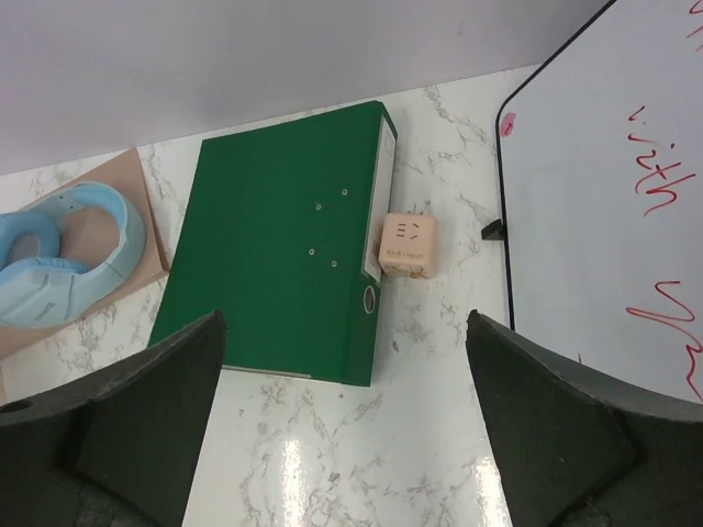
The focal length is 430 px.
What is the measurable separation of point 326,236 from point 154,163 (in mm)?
347

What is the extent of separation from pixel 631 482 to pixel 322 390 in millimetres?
435

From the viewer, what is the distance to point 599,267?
0.348 metres

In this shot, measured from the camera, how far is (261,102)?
0.589m

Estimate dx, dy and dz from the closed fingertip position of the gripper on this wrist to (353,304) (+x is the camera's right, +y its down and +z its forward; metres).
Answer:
(0.005, 0.019, 0.274)

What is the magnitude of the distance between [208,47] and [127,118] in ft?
0.606

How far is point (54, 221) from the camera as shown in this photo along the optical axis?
0.590m

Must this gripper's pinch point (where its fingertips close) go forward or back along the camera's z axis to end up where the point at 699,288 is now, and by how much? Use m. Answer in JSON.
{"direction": "forward", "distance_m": 0.126}

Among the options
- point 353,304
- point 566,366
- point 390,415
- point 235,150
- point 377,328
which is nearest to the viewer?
point 566,366

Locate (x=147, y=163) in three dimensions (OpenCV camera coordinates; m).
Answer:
(-0.306, -0.154, 0.646)

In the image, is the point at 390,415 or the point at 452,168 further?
the point at 452,168

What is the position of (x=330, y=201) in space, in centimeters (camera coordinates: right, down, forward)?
(-2.2, -7.0, 47.7)

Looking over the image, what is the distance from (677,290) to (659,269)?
20 millimetres

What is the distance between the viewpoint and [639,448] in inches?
2.39

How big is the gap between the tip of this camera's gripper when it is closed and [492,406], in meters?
0.054

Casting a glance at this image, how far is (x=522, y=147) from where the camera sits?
46.5 centimetres

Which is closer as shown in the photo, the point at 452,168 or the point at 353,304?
the point at 353,304

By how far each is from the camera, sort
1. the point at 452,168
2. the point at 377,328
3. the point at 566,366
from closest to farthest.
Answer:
the point at 566,366, the point at 377,328, the point at 452,168

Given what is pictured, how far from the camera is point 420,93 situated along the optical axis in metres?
0.577

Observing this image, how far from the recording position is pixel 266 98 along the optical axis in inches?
22.84

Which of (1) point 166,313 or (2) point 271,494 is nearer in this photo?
(2) point 271,494

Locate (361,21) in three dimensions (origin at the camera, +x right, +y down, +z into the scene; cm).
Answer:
(1.4, -27.2, 47.6)

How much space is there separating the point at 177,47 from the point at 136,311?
332mm

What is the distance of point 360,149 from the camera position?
48.2 centimetres

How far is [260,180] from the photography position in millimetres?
537

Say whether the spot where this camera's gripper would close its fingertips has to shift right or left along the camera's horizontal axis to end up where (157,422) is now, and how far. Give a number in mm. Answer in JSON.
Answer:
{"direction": "left", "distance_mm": 42}

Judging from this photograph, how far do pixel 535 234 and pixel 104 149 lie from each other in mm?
633
